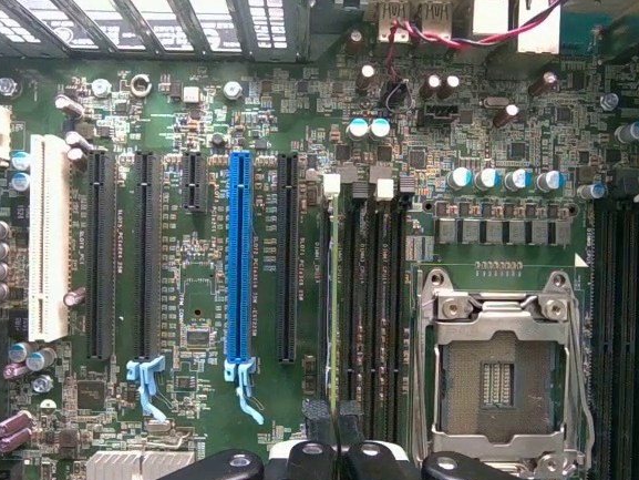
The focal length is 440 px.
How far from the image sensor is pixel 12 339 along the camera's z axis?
0.620ft

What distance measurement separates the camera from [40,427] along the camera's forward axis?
0.191 m

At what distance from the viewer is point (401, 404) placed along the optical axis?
0.196m

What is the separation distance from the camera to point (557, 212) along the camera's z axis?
20.3cm

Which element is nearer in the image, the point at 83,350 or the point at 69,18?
the point at 69,18

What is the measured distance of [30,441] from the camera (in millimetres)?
191

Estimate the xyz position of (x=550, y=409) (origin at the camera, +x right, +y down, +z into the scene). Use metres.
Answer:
(0.107, 0.078, 0.199)

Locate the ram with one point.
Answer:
(333, 293)

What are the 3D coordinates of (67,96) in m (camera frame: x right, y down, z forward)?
(-0.114, -0.065, 0.195)

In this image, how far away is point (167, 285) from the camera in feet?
0.641

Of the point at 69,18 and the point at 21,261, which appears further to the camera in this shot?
the point at 21,261

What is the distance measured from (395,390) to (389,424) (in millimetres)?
15

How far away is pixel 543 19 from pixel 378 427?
0.181m

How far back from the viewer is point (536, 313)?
0.651 ft

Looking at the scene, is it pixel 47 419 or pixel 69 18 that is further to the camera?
pixel 47 419

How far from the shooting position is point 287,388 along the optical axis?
7.74 inches

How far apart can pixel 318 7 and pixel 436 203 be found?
9.8 centimetres

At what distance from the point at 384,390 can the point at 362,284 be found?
49 millimetres

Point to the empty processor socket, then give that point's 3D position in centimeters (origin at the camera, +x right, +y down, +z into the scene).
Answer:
(500,369), at (8.2, 5.9, 19.8)
